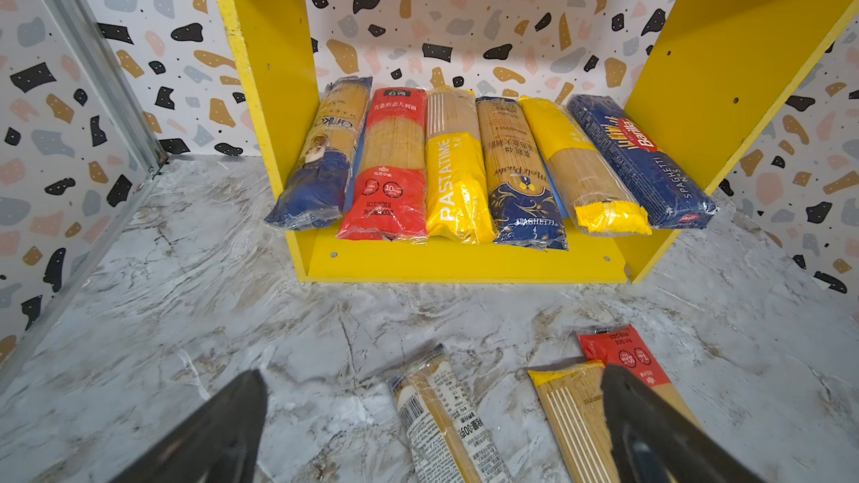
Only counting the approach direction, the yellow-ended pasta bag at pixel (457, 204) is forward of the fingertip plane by 0.245m.
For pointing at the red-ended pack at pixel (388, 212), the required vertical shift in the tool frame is down.
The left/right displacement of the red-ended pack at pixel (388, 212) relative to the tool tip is 0.044m left.
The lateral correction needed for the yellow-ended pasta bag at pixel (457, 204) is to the right.
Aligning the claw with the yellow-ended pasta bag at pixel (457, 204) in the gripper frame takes 0.025m right and 0.070m down.
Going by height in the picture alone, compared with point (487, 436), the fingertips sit higher.
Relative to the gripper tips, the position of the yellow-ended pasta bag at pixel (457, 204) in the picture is higher.
